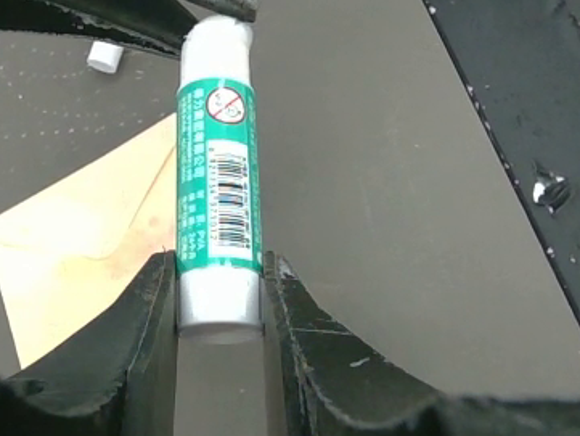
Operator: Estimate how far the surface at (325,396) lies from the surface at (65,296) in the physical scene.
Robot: Roughly 33.3 centimetres.
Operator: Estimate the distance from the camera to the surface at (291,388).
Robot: Roughly 9.2 centimetres.
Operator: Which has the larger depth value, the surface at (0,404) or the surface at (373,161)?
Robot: The surface at (373,161), I'd say.
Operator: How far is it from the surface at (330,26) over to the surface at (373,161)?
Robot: Close to 9.0 centimetres.
